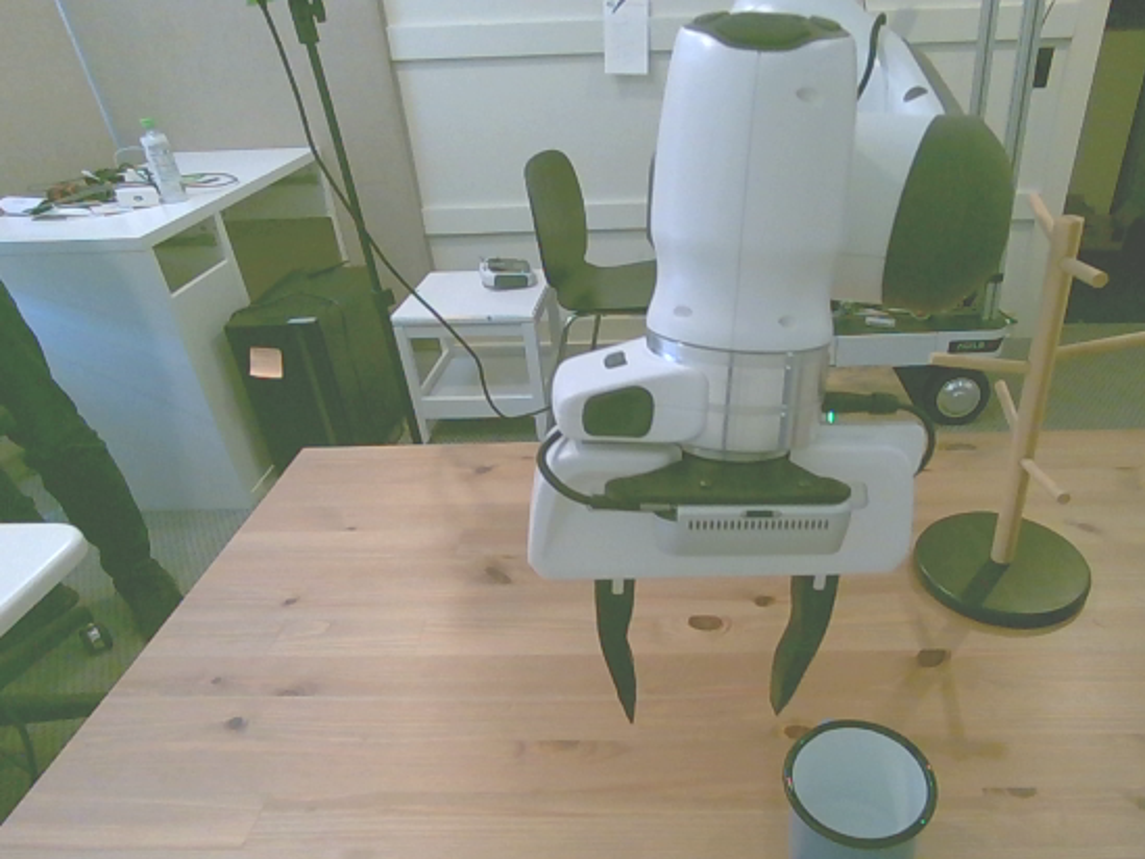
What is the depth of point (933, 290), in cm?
40.9
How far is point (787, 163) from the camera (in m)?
0.318
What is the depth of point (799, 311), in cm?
35.0
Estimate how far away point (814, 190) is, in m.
0.325
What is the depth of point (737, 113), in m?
0.312
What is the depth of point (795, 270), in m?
0.339
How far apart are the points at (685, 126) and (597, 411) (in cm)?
12.3
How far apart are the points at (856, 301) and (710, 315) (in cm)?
12.9
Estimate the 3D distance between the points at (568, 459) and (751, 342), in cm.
10.0
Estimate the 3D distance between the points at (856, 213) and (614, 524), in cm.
19.3
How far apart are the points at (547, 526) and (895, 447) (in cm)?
17.8
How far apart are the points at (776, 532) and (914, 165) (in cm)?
19.0
